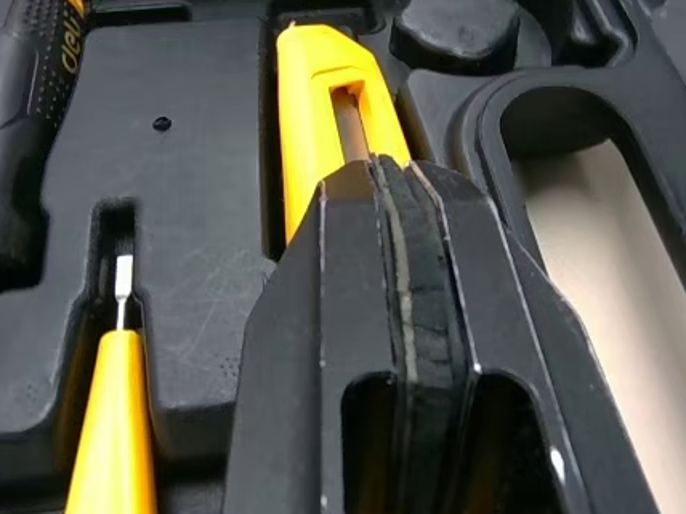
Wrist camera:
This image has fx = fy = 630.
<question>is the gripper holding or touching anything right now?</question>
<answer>its fingers look closed right at the end of the yellow utility knife, but it's hard to tell if they're actually gripping it.</answer>
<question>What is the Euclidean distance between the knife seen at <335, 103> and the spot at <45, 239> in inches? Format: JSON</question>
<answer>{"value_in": 2.3}</answer>
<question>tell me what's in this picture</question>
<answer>a black gripper with its fingers together is reaching over a black molded tool case that holds a yellow utility knife, a small yellow-handled screwdriver and other tools.</answer>
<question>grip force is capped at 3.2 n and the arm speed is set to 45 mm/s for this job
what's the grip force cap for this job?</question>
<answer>3.2 n</answer>
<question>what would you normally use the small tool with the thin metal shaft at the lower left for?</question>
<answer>turning screws</answer>
